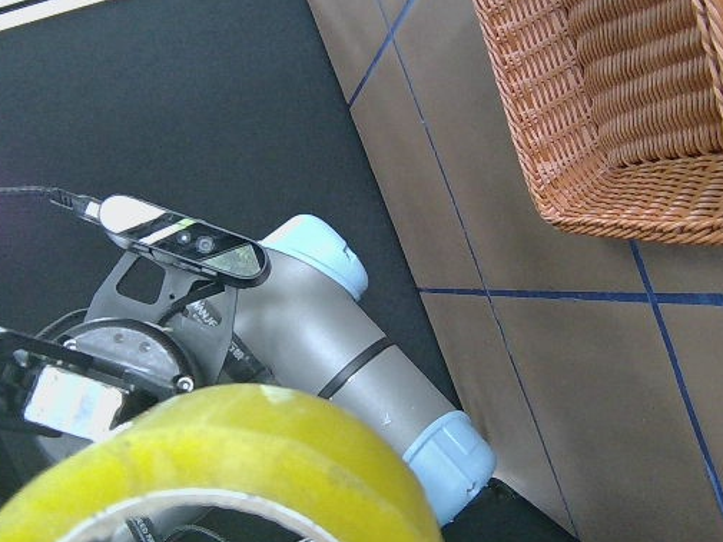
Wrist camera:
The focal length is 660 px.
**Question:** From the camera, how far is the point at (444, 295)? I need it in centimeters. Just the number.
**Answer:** 119.2

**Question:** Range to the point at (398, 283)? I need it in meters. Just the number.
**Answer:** 1.386

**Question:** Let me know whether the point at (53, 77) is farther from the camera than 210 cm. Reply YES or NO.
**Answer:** NO

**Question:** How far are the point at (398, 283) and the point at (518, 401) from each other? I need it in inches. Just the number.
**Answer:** 17.2

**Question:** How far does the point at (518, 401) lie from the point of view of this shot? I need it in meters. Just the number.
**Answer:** 1.022

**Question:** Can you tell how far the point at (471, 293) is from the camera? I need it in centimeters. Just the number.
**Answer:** 105.1

